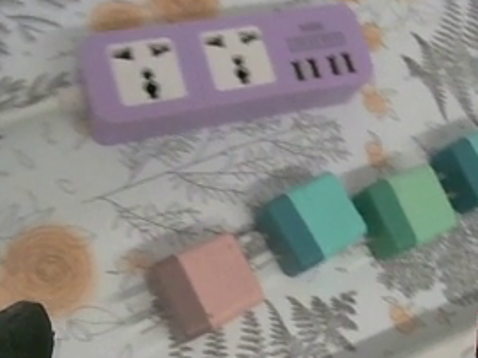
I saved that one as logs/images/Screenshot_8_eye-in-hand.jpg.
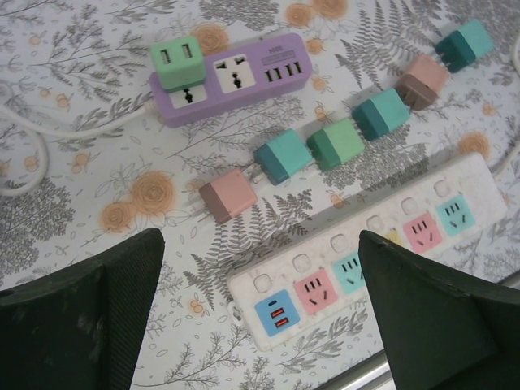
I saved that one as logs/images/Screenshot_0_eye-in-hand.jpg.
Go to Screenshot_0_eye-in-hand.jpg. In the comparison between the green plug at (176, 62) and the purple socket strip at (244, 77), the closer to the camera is the green plug.
